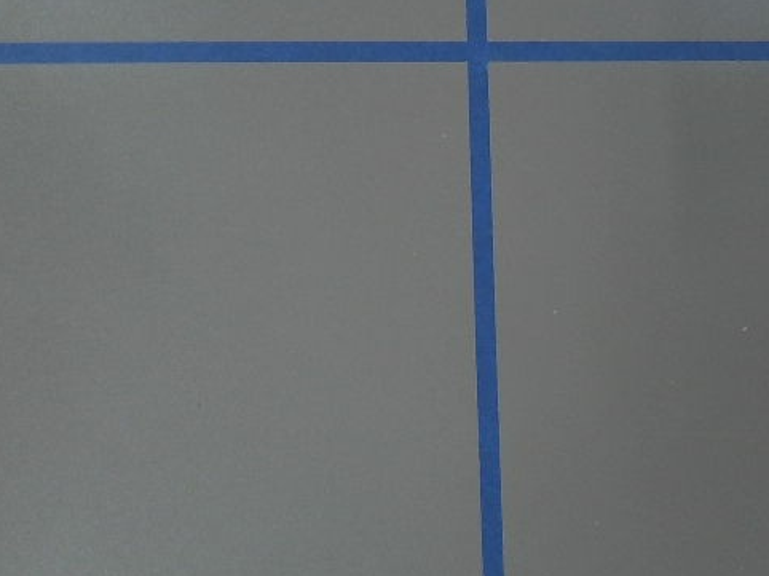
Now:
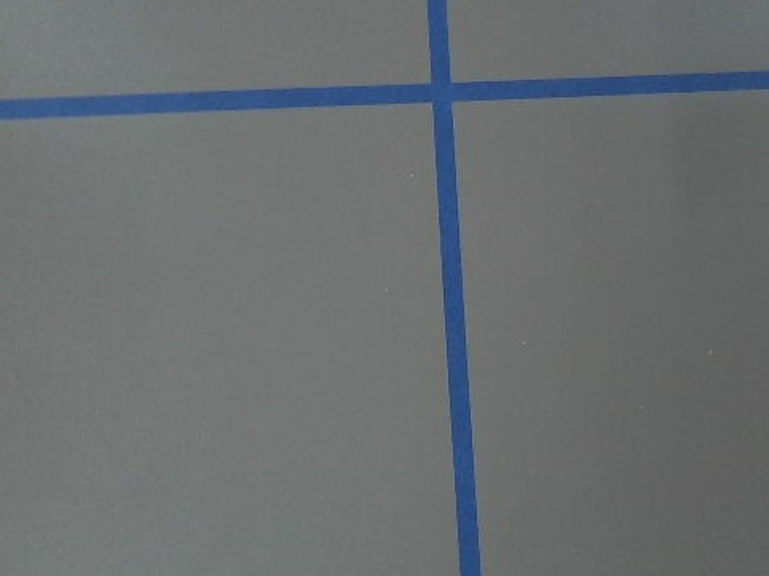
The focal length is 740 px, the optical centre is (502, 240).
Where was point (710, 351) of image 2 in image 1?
[744, 328]
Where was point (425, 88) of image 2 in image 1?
[460, 46]
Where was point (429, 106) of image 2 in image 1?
[465, 65]
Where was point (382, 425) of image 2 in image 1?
[406, 391]
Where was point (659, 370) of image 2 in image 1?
[692, 346]
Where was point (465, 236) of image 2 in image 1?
[497, 201]
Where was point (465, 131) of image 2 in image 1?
[500, 93]
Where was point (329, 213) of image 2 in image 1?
[358, 172]
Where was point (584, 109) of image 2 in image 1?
[624, 74]
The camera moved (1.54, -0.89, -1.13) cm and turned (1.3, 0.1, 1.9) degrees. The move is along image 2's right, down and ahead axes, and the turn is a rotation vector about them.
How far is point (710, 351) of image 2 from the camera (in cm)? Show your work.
Match in image 1: (744, 328)
Lens distortion: small
With the camera's turn undone = (744, 328) rotated by (-1.3, -0.1, -1.9) degrees = (746, 337)
Shift in x = 746 - 710 = 36 px
Pixels from centre = 746 - 502 = 244 px
Depth = (focal length × move right - pixels from centre × move ahead) / shift = (740 × 1.54 - 244 × (-1.13)) / 36 = (1139.6 - (-275.72)) / 36 = 1415.32 / 36 = 39.3 cm
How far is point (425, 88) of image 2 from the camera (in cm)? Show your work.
Match in image 1: (460, 46)
Lens distortion: small
With the camera's turn undone = (460, 46) rotated by (-1.3, -0.1, -1.9) degrees = (453, 65)
Shift in x = 453 - 425 = 28 px
Pixels from centre = 453 - 502 = -49 px
Depth = (focal length × move right - pixels from centre × move ahead) / shift = (740 × 1.54 - (-49) × (-1.13)) / 28 = (1139.6 - 55.37) / 28 = 1084.23 / 28 = 38.7 cm
